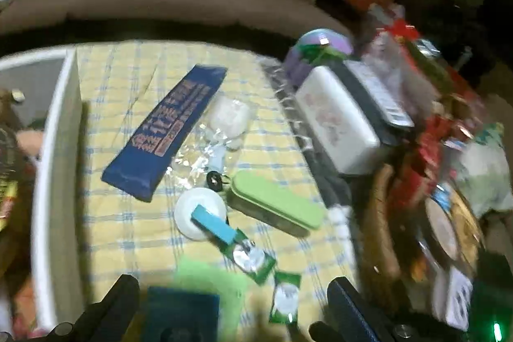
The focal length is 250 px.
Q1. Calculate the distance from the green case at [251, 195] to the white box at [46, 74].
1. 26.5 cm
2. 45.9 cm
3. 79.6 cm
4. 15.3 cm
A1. 1

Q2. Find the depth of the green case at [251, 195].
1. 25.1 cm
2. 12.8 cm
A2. 1

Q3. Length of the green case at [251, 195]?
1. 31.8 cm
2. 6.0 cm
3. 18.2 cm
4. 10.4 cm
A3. 4

